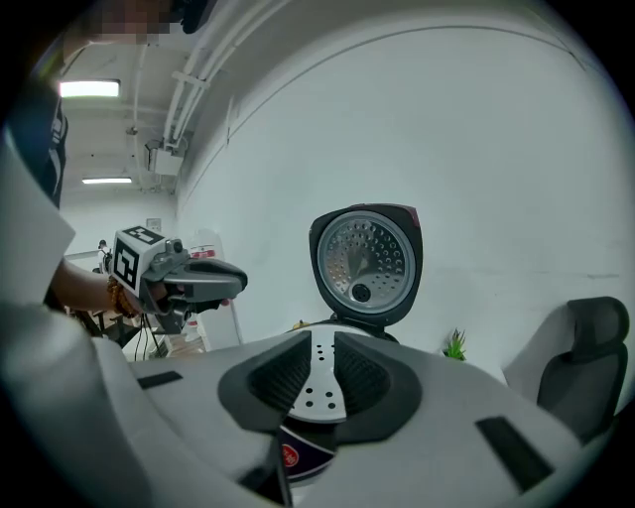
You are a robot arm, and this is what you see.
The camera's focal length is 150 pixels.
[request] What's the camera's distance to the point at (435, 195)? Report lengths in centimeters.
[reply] 34.8 centimeters.
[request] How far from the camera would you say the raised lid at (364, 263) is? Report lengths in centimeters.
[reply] 32.1 centimeters.
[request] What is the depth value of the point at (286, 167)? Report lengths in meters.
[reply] 0.670 meters.
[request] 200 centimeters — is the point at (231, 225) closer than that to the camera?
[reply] Yes.
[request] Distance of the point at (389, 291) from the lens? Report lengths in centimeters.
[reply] 29.4 centimeters.
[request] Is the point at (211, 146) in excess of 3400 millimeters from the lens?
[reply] No.
